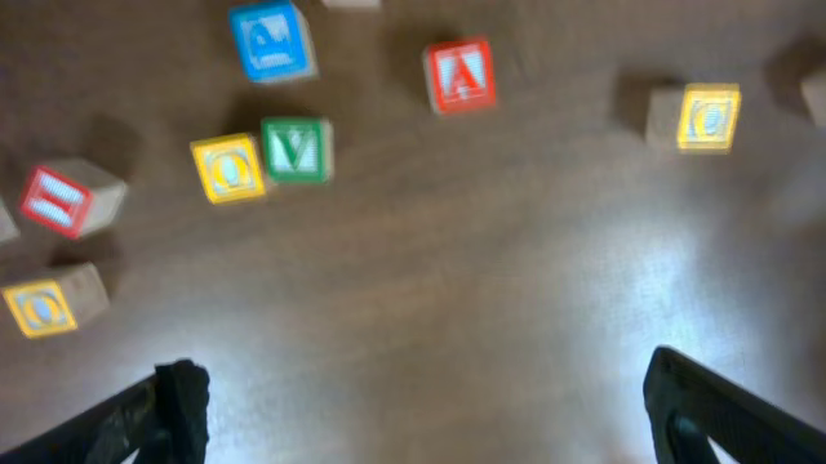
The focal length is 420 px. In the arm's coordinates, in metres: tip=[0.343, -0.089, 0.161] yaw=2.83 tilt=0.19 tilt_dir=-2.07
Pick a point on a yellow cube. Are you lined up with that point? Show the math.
Yellow cube: at (225, 155)
Spot straight below the gripper: (402, 214)
Error right in the picture ≈ -0.091 m
Error up in the picture ≈ 0.039 m
Picture right, in the arm's axes = (cos(yaw), sin(yaw)) = (cos(2.83), sin(2.83)) = (-0.952, 0.307)
Picture up, in the arm's axes = (-sin(yaw), cos(yaw)) = (-0.307, -0.952)
Move = error right × picture right + error up × picture up = -0.091 × (-0.952, 0.307) + 0.039 × (-0.307, -0.952) = (0.075, -0.065) m
Goal = tip + move = (0.343, -0.089) + (0.075, -0.065) = (0.418, -0.154) m
Distance to move = √(0.075² + (-0.065)²) = 0.099 m
Lined up (within 0.02 m)? 0.099 ≥ 0.02, so no
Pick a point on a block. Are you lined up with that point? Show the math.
Block: at (58, 300)
Spot straight below the gripper: (402, 214)
Error right in the picture ≈ -0.192 m
Error up in the picture ≈ -0.043 m
Picture right, in the arm's axes = (cos(yaw), sin(yaw)) = (cos(2.83), sin(2.83)) = (-0.952, 0.307)
Picture up, in the arm's axes = (-sin(yaw), cos(yaw)) = (-0.307, -0.952)
Move = error right × picture right + error up × picture up = -0.192 × (-0.952, 0.307) + (-0.043) × (-0.307, -0.952) = (0.196, -0.018) m
Goal = tip + move = (0.343, -0.089) + (0.196, -0.018) = (0.539, -0.107) m
Distance to move = √(0.196² + (-0.018)²) = 0.197 m
Lined up (within 0.02 m)? 0.197 ≥ 0.02, so no
